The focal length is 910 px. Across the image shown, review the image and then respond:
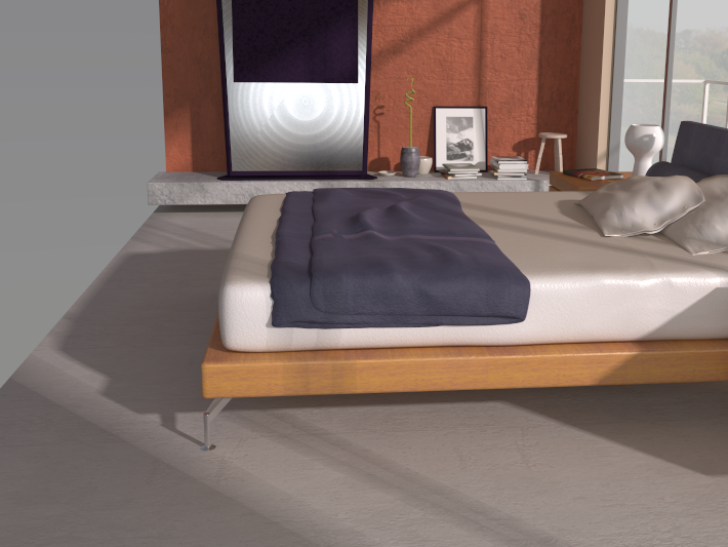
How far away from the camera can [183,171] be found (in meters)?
7.61

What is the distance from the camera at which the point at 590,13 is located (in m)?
7.30

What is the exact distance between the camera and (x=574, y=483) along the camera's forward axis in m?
2.88

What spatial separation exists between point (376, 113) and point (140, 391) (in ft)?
14.6

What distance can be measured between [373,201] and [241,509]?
197 centimetres

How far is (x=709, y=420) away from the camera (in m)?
3.34

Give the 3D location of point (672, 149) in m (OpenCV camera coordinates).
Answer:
(8.15, -3.28, 23.52)

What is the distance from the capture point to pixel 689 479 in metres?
2.90

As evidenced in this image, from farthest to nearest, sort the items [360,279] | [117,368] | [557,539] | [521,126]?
[521,126] > [117,368] > [360,279] > [557,539]

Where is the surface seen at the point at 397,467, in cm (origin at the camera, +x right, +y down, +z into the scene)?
(11, 63, 301)

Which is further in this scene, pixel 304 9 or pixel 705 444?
pixel 304 9

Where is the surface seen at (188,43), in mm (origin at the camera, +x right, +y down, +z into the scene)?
(-1419, -1858, 7361)

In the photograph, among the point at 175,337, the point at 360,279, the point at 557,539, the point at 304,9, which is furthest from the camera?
the point at 304,9

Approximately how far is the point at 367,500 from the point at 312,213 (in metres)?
1.71

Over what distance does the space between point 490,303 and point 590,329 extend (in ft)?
1.30

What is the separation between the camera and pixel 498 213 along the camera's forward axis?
14.0 feet

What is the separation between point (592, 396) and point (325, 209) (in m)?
1.47

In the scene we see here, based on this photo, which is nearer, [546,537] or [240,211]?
[546,537]

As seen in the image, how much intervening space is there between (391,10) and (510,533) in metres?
5.60

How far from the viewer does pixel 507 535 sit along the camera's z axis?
2596 millimetres

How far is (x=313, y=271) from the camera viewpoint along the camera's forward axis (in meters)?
3.13

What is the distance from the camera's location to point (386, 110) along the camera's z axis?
759 cm

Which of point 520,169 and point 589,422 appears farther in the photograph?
point 520,169
